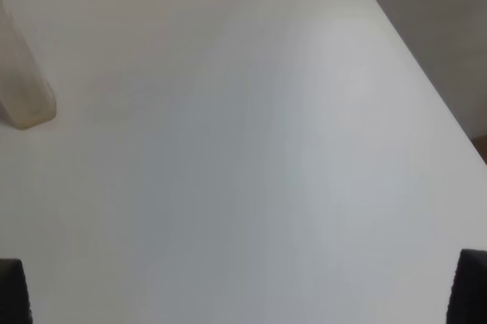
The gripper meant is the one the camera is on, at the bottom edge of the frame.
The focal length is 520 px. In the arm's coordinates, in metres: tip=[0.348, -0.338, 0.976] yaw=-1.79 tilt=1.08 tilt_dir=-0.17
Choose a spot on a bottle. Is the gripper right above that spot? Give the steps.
Bottle: at (3, 56)
Going straight down, the gripper lands: below the image
Offset right in the image ≈ -0.199 m
Offset up in the image ≈ 0.298 m
Image right, in the arm's axes = (cos(yaw), sin(yaw)) = (cos(-1.79), sin(-1.79)) = (-0.217, -0.976)
Image up, in the arm's axes = (-sin(yaw), cos(yaw)) = (0.976, -0.217)
Move = offset right × image right + offset up × image up = -0.199 × (-0.217, -0.976) + 0.298 × (0.976, -0.217) = (0.334, 0.130) m
New position = tip + move = (0.348, -0.338) + (0.334, 0.130) = (0.682, -0.208) m
Length of the move = √(0.334² + 0.130²) = 0.358 m
Lined up (within 0.02 m)? 0.358 ≥ 0.02, so no
